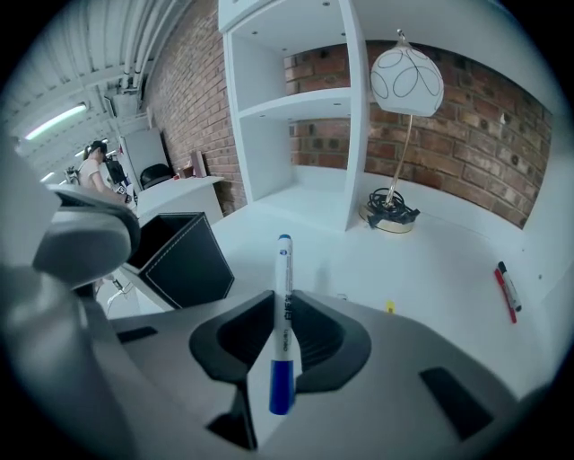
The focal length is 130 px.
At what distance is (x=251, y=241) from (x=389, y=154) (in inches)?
19.75

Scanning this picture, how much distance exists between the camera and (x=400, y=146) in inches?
12.74

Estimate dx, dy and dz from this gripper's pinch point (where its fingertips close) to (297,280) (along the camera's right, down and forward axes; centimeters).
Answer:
(2.2, 2.8, 8.1)

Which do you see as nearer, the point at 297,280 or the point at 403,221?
the point at 297,280

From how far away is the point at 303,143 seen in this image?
1.661 feet

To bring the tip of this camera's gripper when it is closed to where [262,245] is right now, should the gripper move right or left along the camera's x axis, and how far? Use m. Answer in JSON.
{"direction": "left", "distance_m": 0.040}

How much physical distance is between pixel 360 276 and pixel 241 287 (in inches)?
6.96

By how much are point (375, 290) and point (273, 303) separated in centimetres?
14.9

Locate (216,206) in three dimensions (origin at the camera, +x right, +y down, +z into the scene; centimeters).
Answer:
(-51.0, -13.4, 91.2)

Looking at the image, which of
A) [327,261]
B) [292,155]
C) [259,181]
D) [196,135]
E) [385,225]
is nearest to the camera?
[327,261]

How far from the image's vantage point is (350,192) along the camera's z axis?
0.23 m

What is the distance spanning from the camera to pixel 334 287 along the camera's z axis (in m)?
0.17

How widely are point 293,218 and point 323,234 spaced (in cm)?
8.6

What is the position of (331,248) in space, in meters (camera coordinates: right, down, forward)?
(0.081, 0.043, 0.237)

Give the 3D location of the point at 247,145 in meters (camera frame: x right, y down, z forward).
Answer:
(-0.101, -0.205, 0.315)

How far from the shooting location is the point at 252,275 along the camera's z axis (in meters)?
0.20

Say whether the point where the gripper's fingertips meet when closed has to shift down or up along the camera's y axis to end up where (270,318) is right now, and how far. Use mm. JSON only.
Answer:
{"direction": "down", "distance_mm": 24}

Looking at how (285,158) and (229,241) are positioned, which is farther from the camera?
(285,158)

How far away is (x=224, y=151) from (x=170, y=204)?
0.48 meters

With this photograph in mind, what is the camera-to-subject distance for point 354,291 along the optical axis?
0.536 ft

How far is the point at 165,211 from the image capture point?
62.7cm

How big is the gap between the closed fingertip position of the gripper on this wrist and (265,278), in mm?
93

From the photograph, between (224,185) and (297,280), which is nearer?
(297,280)

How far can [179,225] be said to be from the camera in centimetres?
13.9

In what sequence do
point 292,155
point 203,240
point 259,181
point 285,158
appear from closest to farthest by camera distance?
point 203,240 → point 259,181 → point 285,158 → point 292,155

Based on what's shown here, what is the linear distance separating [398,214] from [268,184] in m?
0.37

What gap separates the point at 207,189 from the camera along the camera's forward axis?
819 mm
